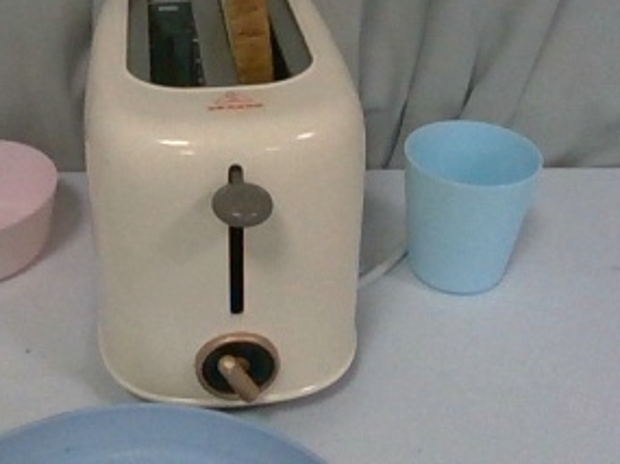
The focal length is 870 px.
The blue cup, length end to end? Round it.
4 in
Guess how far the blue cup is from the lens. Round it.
19 in
